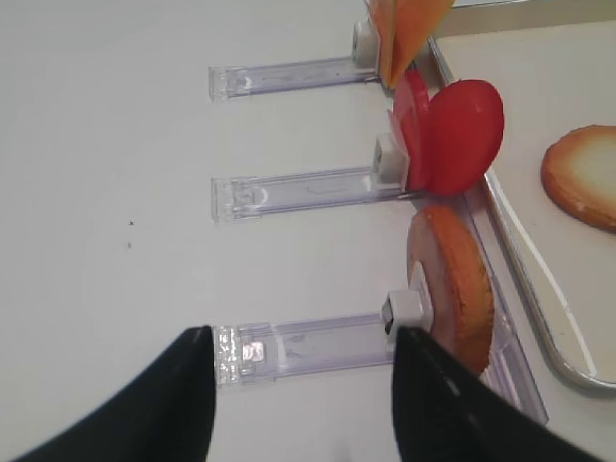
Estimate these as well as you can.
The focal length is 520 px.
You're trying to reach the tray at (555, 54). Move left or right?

The side of the gripper that the tray at (555, 54) is on is the right.

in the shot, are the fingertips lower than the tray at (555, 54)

Yes.

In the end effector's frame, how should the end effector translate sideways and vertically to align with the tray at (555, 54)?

To line the gripper up with the tray at (555, 54) in its own frame, it should move 8.6 in to the right and 1.7 in up.

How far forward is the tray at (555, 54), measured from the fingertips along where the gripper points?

The remaining forward travel before the fingers are even with the tray at (555, 54) is 14.1 in.

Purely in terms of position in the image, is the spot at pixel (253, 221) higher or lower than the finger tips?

In the image, the spot at pixel (253, 221) appears higher than the finger tips.

